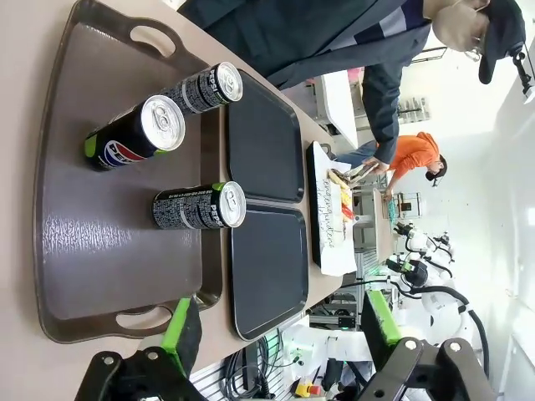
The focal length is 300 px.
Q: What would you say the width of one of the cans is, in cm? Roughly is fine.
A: Around 5 cm across.
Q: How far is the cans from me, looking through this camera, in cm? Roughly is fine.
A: Estimated at 32 cm.
